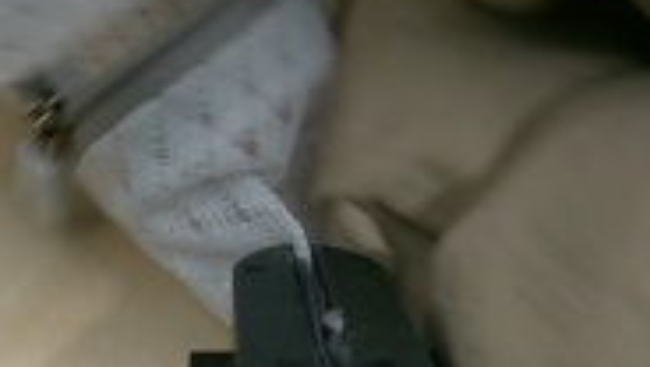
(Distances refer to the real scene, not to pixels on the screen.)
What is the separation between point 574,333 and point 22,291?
86 mm

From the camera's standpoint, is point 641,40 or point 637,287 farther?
point 641,40

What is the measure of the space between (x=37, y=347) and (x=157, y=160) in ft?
0.13

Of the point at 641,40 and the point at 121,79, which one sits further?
the point at 641,40

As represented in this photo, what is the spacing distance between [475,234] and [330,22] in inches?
2.06

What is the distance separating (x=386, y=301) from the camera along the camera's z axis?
3.69 inches

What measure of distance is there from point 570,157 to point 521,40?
3.0 cm

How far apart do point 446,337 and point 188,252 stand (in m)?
0.04

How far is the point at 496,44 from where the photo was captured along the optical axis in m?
0.14

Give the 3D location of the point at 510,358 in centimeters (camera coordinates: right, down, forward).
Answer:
(2.3, 2.2, 9.9)

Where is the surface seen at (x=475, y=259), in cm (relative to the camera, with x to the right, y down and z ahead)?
(2.0, 1.1, 10.8)

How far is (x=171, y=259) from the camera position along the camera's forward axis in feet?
0.37

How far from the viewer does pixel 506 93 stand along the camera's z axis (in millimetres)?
129

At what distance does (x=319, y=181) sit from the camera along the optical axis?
0.12 meters

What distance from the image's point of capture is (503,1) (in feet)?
0.46

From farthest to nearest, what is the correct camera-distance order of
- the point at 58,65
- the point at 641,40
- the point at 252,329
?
the point at 641,40
the point at 58,65
the point at 252,329

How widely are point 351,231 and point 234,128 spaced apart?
2.3 centimetres

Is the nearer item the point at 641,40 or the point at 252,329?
the point at 252,329

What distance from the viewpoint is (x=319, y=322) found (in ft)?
0.30

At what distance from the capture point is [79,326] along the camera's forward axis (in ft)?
0.41

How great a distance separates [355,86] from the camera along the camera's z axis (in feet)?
0.43

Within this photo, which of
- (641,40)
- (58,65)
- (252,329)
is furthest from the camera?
(641,40)

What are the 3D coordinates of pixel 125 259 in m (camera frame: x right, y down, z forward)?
(-0.031, 0.012, 0.116)
